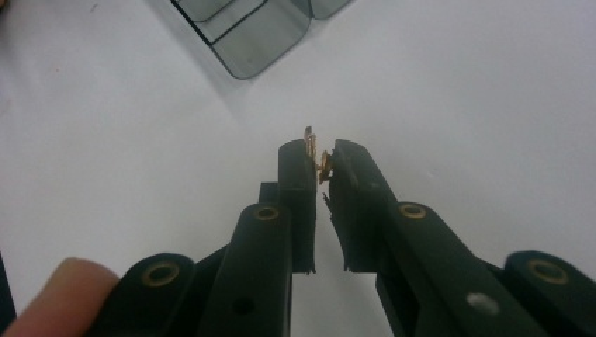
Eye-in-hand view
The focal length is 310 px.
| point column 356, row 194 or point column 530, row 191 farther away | point column 530, row 191 |
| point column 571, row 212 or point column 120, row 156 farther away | point column 120, row 156 |
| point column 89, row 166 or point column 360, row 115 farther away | point column 89, row 166 |
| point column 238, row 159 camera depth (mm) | 183 |
